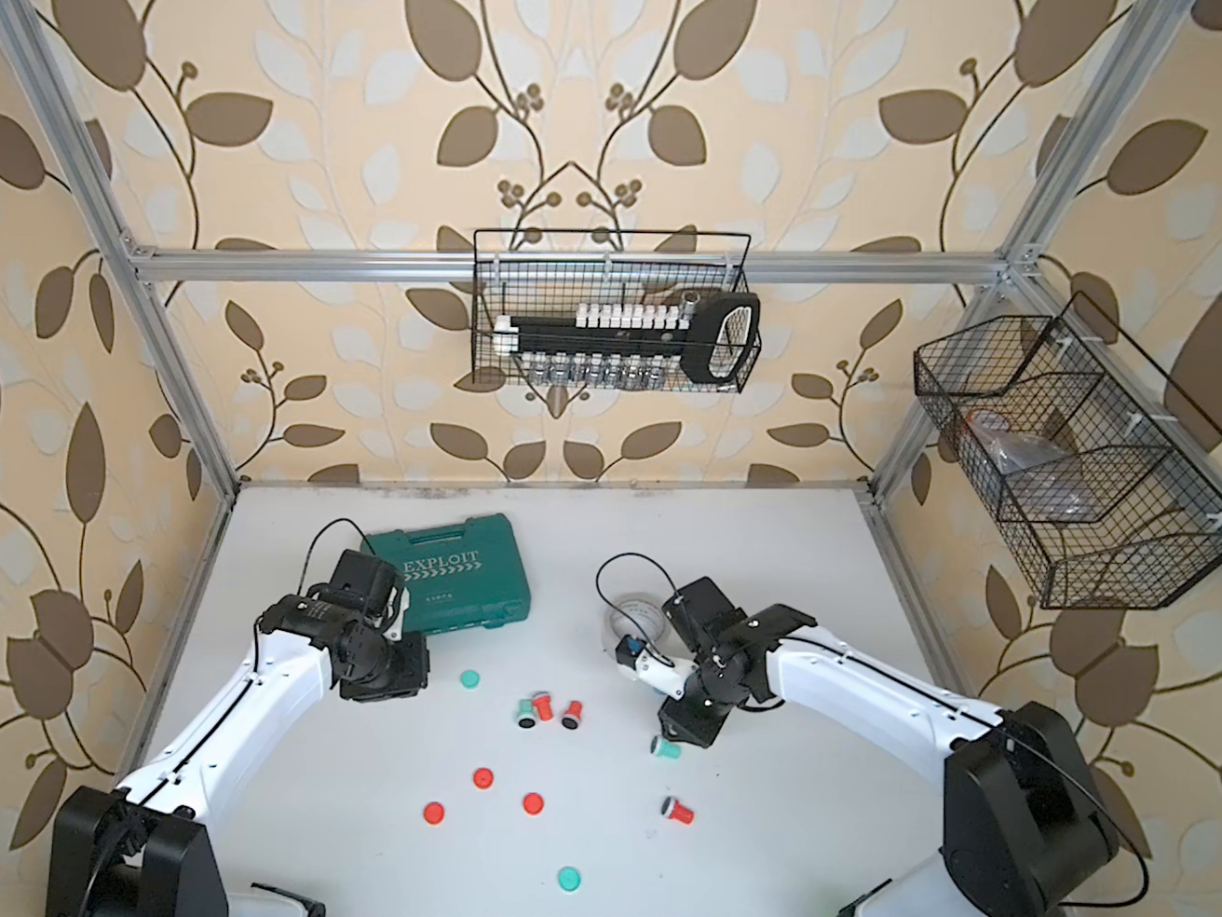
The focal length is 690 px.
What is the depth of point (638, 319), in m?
0.835
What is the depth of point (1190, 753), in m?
0.701
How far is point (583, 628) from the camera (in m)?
1.025
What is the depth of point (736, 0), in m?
0.724
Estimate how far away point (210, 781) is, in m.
0.455
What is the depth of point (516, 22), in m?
0.741
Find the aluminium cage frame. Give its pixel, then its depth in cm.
(1002, 268), 91.8 cm
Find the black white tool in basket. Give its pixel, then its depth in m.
(715, 339), 0.850 m
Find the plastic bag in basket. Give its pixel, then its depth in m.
(1044, 481), 0.715 m
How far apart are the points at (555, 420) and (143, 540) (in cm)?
67.0
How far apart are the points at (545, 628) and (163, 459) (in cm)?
65.0
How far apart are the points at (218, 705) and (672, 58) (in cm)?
81.5
